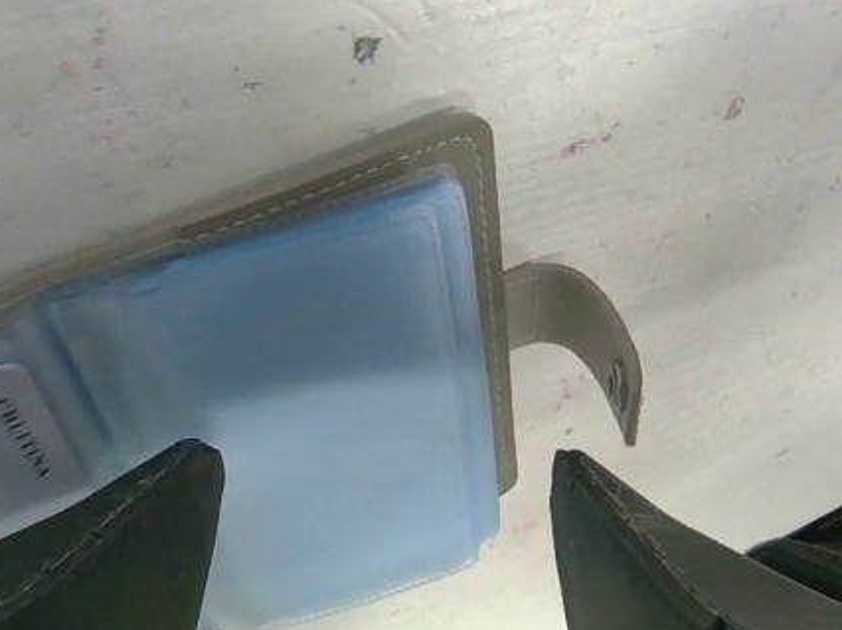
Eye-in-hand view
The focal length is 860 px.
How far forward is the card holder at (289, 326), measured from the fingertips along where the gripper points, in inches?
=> roughly 0.7 in
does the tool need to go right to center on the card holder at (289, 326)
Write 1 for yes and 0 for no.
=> 0
